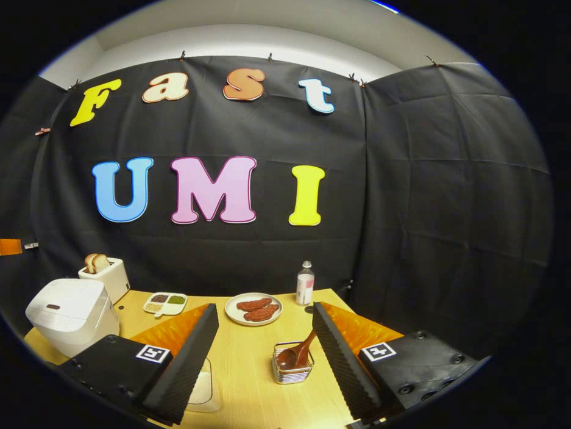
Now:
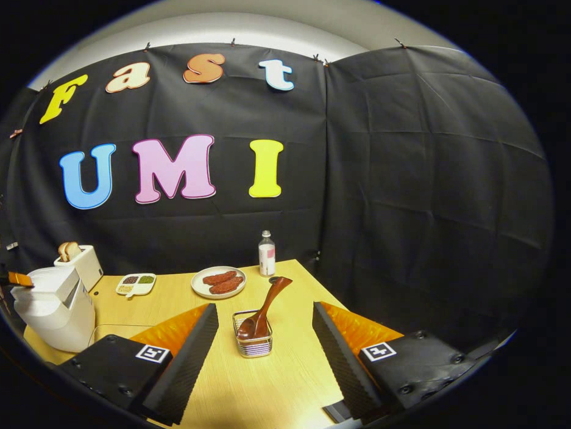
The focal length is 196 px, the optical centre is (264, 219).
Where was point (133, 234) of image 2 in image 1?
[167, 253]
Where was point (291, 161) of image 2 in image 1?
[332, 189]
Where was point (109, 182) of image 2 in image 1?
[145, 198]
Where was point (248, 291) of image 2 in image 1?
[284, 320]
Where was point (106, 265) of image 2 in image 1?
[135, 280]
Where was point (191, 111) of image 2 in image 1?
[232, 130]
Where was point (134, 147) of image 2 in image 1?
[173, 164]
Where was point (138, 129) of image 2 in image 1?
[177, 144]
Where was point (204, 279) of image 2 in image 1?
[238, 305]
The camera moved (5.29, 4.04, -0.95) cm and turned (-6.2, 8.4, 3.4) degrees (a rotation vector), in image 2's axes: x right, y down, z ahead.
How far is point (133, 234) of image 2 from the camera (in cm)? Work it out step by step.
Match in image 1: (167, 253)
Lens distortion: too large to triangulate
Depth ≈ 73.0 cm
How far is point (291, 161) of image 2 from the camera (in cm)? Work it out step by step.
Match in image 1: (332, 189)
Lens distortion: too large to triangulate
Depth ≈ 95.1 cm
